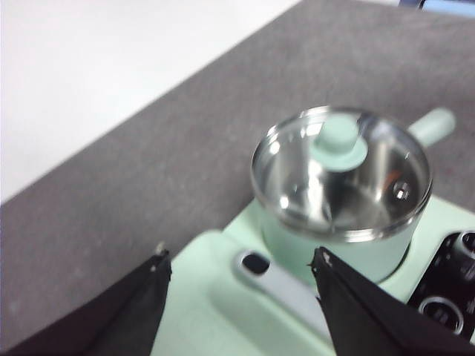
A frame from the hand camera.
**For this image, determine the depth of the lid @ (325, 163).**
11.4in

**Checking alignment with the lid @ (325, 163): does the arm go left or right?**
right

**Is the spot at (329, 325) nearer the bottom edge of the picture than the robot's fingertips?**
yes

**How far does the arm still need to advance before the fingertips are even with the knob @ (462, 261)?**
6.4in

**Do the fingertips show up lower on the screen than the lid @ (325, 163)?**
yes

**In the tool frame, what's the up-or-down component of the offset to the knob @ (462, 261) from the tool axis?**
down 4.4in

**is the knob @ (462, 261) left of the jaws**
no

